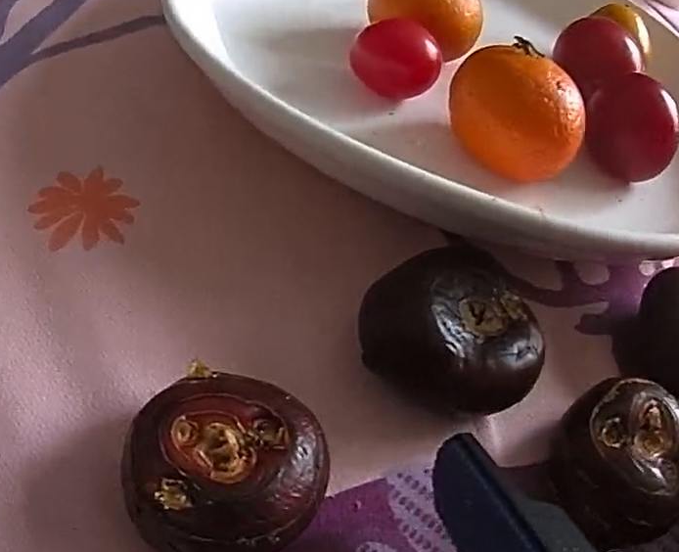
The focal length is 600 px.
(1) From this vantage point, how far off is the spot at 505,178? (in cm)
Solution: That's 19.3 cm.
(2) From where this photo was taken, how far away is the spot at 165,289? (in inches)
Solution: About 6.0 in.
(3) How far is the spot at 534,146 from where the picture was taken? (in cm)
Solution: The camera is 17.3 cm from the spot at 534,146.
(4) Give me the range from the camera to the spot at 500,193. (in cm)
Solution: About 18.9 cm.
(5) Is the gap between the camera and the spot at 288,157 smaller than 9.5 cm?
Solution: no
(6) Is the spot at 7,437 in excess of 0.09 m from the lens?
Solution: yes
